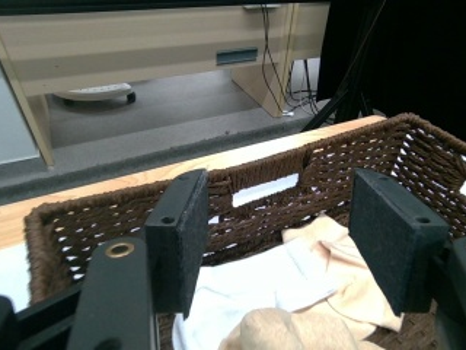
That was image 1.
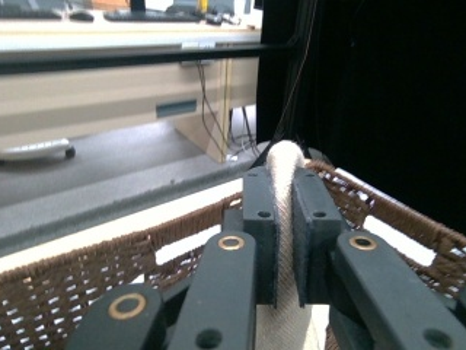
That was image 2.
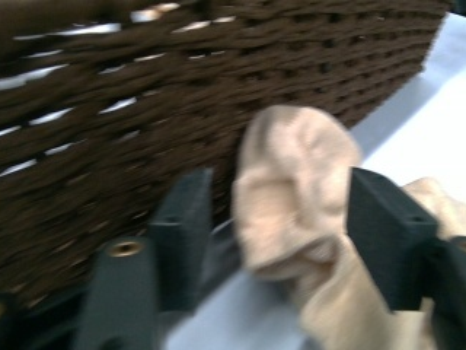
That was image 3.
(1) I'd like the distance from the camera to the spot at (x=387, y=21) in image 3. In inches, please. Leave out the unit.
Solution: 7.9
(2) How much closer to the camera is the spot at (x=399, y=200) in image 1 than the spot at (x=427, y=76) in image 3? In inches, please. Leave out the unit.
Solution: 8.9
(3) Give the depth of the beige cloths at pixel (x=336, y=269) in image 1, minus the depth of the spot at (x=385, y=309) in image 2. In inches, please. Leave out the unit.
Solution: 10.0
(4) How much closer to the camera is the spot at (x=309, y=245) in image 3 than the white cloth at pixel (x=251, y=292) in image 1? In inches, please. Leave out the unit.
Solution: 6.2
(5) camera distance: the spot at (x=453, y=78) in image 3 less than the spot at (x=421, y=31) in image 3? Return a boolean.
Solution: False
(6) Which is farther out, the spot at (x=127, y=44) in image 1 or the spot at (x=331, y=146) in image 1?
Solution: spot at (x=127, y=44) in image 1
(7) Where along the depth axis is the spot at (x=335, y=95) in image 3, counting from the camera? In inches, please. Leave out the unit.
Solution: 7.8
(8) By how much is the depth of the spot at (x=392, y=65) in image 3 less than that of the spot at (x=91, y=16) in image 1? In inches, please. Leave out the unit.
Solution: 37.7
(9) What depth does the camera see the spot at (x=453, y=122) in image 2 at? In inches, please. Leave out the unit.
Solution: 44.1
